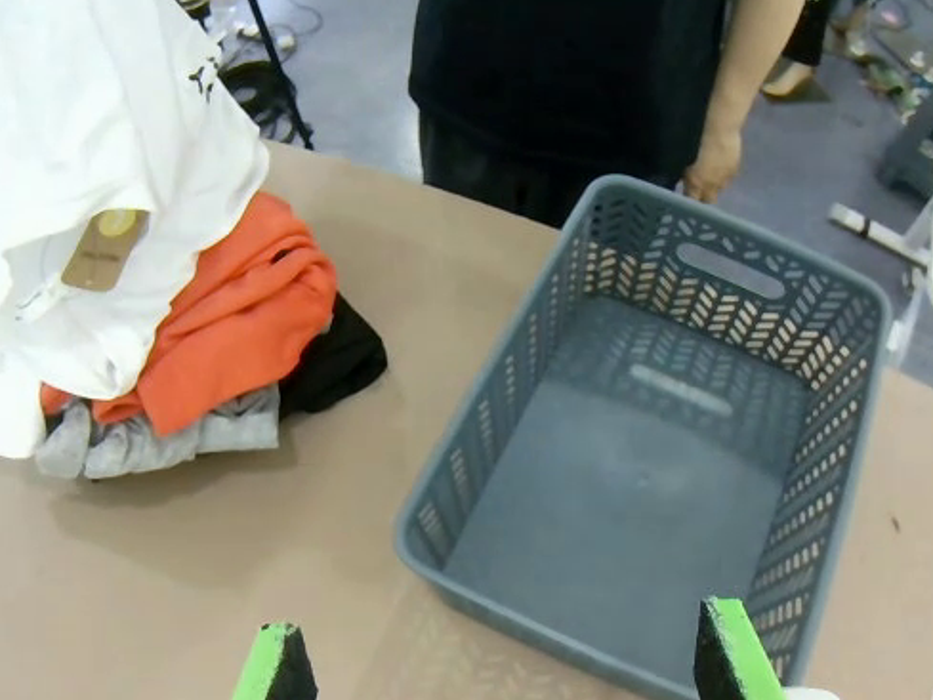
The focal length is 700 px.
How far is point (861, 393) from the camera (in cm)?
40.3
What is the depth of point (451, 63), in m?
0.655
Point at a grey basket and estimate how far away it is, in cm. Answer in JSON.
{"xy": [651, 451], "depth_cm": 50.4}
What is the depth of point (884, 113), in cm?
207.3
